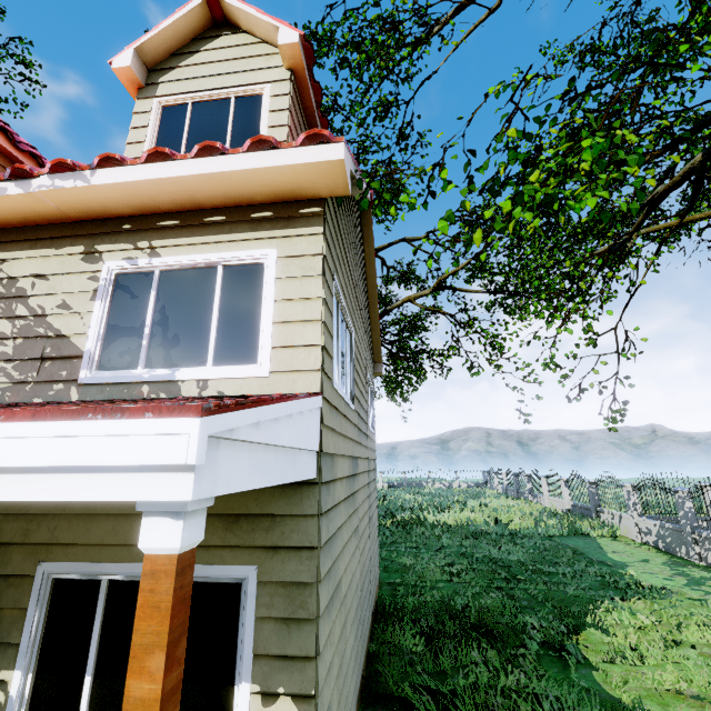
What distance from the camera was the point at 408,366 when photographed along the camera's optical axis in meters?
24.9

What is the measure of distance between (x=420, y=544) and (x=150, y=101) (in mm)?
15907

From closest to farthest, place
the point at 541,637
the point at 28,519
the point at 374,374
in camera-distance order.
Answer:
1. the point at 28,519
2. the point at 541,637
3. the point at 374,374

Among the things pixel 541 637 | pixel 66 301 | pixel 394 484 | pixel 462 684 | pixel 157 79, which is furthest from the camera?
pixel 394 484

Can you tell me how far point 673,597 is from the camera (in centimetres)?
888

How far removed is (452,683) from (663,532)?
1353 centimetres

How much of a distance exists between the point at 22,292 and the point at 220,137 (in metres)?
2.92

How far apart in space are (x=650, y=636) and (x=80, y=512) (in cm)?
978

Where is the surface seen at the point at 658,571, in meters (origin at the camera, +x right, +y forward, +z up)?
(9.37, 11.01, -6.69)

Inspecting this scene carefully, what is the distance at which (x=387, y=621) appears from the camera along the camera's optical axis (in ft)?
25.3

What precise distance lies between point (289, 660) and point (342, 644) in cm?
130

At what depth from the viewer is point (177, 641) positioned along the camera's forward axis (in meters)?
1.26

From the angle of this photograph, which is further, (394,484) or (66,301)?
(394,484)

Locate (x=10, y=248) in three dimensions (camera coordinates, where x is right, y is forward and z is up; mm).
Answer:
(-4112, 4238, 1278)

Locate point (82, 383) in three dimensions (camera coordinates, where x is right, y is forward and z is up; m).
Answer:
(-2.77, 3.61, -0.29)

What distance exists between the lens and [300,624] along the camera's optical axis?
2.78 m

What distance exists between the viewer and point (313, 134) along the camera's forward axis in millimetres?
3627

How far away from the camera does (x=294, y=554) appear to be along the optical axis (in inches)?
115

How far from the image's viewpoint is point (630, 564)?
38.4ft

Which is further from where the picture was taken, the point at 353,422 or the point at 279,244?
the point at 353,422

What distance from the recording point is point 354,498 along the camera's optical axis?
5.33 m

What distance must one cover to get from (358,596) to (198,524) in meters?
4.76

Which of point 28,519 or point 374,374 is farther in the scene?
point 374,374
